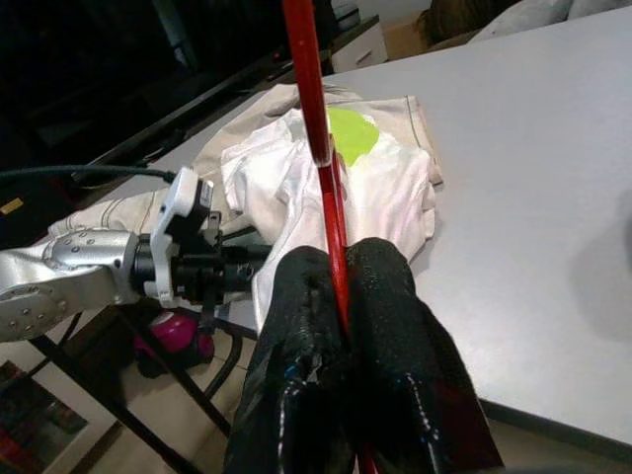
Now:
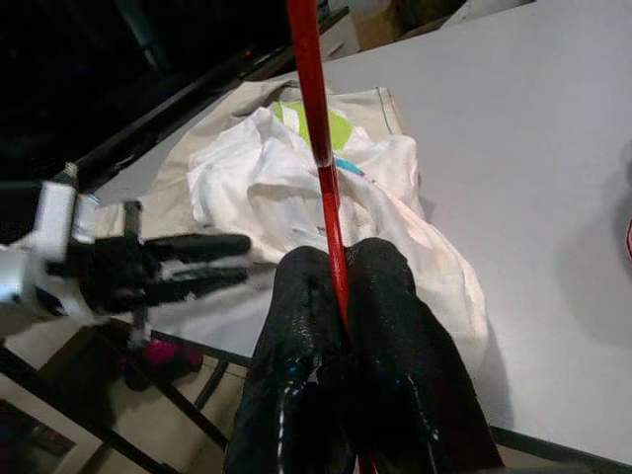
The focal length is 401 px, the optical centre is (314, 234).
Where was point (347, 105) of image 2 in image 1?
[376, 111]
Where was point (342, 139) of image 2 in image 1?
[369, 144]
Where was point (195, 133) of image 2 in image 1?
[227, 130]
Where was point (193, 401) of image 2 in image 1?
[203, 390]
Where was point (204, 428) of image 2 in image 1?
[213, 417]
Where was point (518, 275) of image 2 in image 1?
[532, 275]
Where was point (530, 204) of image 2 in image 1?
[547, 213]
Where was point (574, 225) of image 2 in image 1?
[587, 234]
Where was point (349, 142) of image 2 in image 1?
[375, 147]
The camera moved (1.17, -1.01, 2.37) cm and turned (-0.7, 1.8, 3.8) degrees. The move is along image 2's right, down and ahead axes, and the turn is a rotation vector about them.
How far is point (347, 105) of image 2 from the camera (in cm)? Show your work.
Match in image 1: (376, 111)
Lens distortion: small
Without the rotation = (376, 111) rotated by (0.7, -1.8, -3.8) degrees = (355, 103)
Shift in x = 355 - 347 = 8 px, too small to triangulate
Depth by eye ≈ 51.4 cm
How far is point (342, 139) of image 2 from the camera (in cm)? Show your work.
Match in image 1: (369, 144)
Lens distortion: small
Without the rotation = (369, 144) rotated by (0.7, -1.8, -3.8) degrees = (350, 136)
Shift in x = 350 - 342 = 8 px, too small to triangulate
Depth by eye ≈ 41.3 cm
